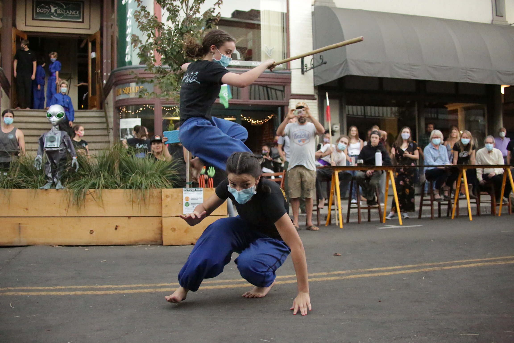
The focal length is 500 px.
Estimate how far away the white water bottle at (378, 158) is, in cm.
875.0
